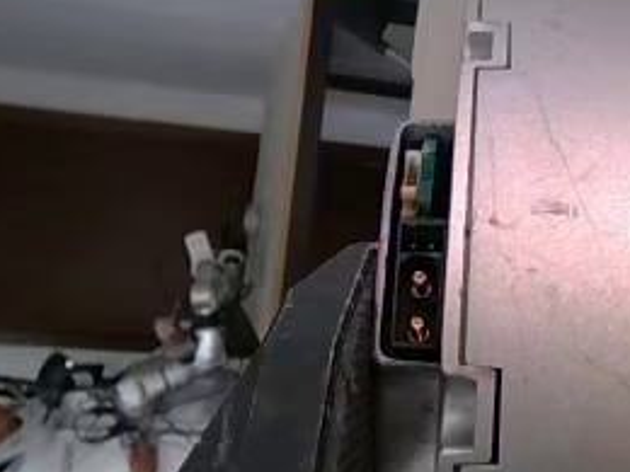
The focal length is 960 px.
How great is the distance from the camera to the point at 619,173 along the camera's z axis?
83 millimetres

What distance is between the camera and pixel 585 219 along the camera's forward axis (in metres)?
0.081

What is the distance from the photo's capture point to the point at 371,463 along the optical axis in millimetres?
88

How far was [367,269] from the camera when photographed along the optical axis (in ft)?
0.316

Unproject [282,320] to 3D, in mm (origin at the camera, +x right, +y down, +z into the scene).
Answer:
(-3, 8, 89)

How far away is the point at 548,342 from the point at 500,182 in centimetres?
1.5

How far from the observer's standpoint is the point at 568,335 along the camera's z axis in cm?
7.8

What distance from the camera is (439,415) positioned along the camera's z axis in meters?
0.081

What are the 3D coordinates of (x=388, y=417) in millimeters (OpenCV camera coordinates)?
(7, 16, 89)

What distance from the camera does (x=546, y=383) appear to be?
0.256ft

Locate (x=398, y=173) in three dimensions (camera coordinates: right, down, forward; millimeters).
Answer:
(9, -7, 102)

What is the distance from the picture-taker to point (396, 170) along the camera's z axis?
0.330 ft

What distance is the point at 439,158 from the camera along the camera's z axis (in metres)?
0.101
